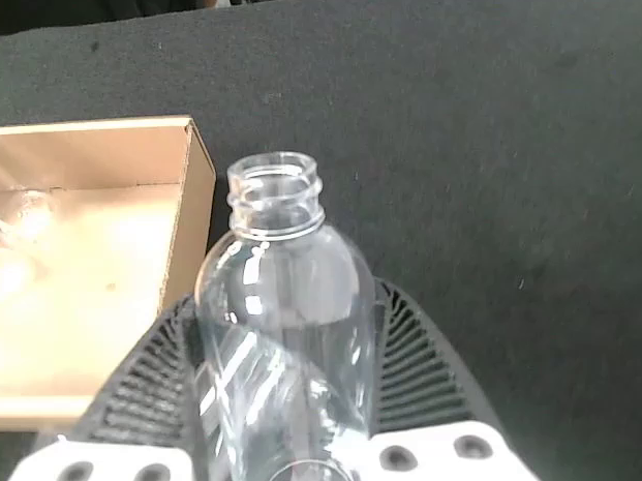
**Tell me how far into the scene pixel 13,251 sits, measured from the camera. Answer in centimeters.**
27.6 cm

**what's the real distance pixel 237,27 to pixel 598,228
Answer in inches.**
11.1 in

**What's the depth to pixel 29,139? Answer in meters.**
0.254 m

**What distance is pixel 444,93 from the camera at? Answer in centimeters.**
29.6 cm

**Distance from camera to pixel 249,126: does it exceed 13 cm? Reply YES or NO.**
YES

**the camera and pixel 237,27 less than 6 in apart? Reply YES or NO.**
NO

